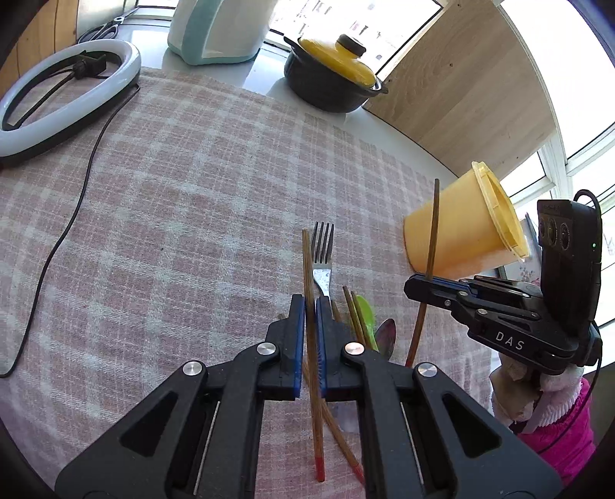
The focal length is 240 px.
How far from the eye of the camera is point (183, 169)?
0.189 m

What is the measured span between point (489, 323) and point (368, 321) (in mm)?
122

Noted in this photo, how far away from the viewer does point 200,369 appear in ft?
0.214

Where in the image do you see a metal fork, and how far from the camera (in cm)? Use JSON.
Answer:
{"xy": [321, 261], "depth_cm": 22.4}

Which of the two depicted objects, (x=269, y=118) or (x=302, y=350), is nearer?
(x=302, y=350)

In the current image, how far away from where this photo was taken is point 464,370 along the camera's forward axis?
0.908ft

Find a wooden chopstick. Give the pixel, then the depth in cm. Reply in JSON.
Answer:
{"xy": [309, 291], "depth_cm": 13.1}

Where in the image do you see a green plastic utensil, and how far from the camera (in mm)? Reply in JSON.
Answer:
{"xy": [365, 311], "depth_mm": 216}

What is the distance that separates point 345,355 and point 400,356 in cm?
20.0

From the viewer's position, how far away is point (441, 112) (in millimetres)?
415

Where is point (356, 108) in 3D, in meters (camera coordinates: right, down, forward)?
(0.082, -0.230, 0.353)

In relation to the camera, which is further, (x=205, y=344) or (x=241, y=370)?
(x=205, y=344)

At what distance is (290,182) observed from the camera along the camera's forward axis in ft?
0.803

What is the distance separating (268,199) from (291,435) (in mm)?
216

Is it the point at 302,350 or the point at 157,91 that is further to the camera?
the point at 157,91

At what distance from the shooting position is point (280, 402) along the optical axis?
15.5 centimetres

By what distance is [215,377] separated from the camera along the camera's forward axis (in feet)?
0.217

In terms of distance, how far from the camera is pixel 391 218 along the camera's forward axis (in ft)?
1.017

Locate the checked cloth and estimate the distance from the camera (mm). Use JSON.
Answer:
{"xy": [173, 191], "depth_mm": 177}

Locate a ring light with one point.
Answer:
[65, 100]

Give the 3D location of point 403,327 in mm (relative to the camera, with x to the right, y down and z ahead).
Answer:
(111, 99, 247)

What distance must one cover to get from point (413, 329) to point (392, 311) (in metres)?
0.043

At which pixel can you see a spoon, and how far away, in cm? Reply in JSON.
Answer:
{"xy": [386, 334], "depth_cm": 21.7}
